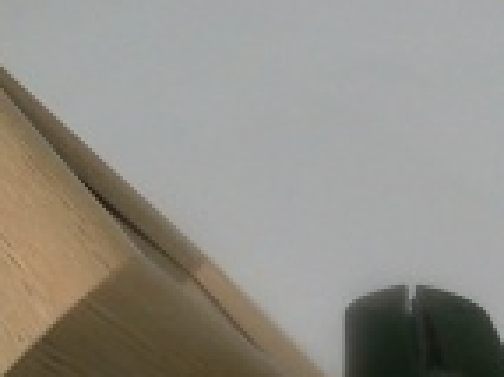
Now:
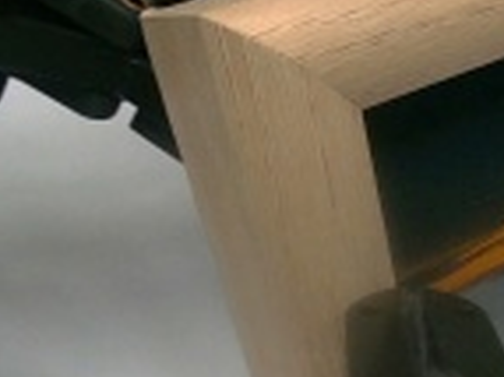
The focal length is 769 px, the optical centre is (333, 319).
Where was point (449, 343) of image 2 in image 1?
on the gripper
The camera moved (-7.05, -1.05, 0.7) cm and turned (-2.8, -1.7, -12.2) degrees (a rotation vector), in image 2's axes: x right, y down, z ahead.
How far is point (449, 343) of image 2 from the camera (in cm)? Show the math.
Match in image 1: it moves with the camera, so can't triangulate
Depth ~ 9.0 cm
